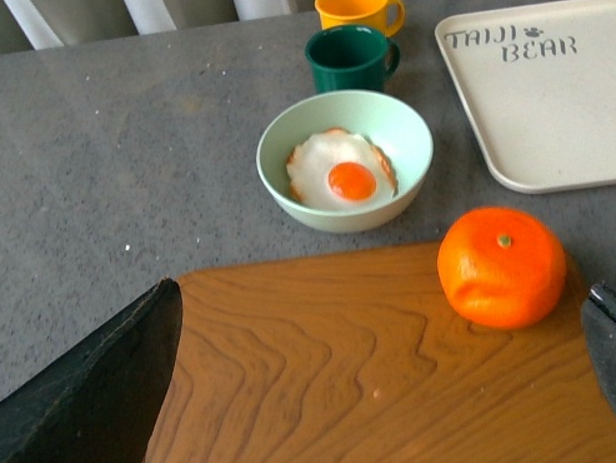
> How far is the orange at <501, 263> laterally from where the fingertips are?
0.085 m right.
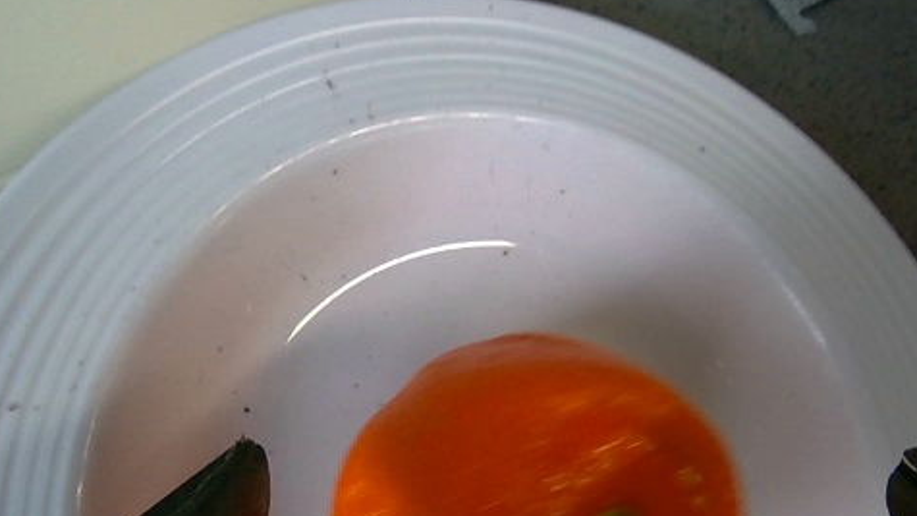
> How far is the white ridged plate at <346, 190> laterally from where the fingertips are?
0.042 m left.
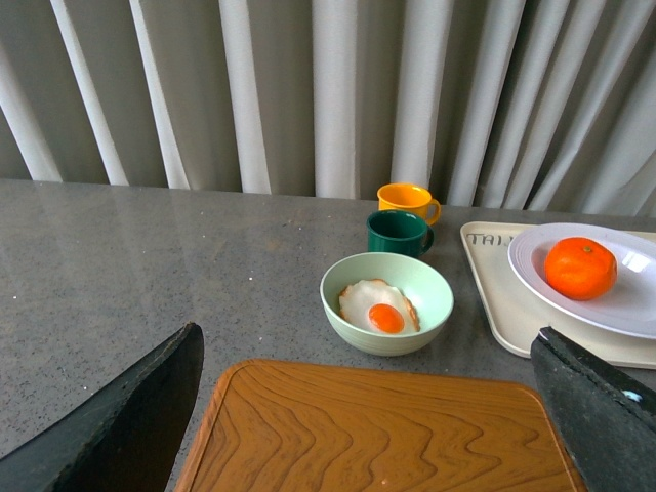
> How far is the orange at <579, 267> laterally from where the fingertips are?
0.275 m right.
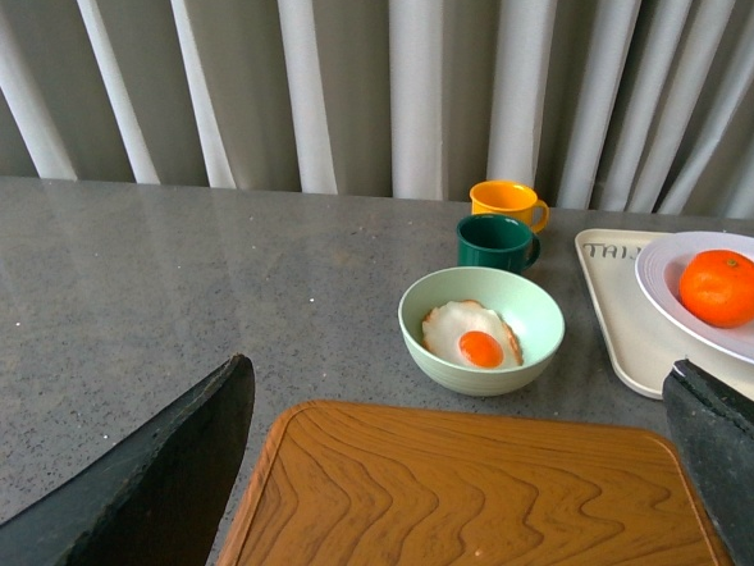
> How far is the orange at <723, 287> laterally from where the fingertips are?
0.274 m right.
